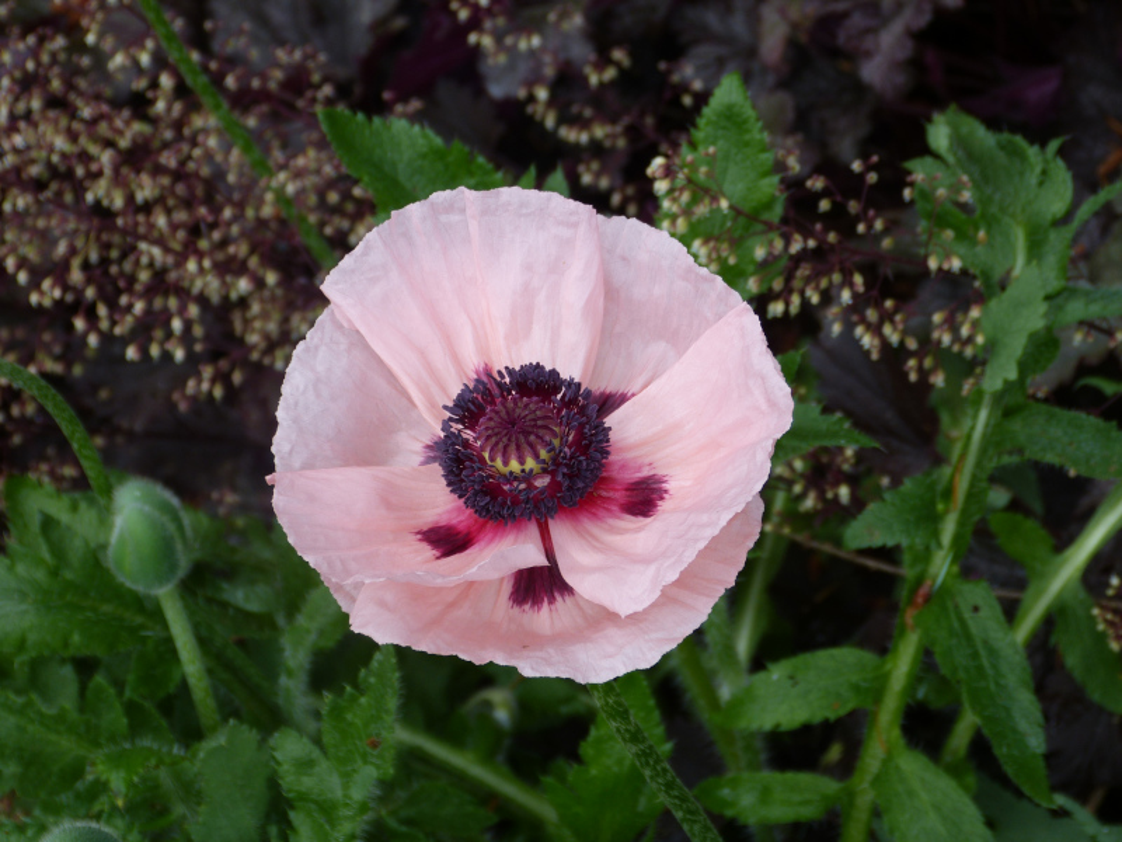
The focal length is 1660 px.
For the poppy flower center ring, the width is 0.04 metres.
The camera sees the crinkled petal @ column 556, row 625 at a depth of 0.34 metres.
The span of the pink poppy flower from edge to edge is 0.10 metres.
From the viewpoint of this photo, the green leaf @ column 990, row 677 is 0.39 metres away.
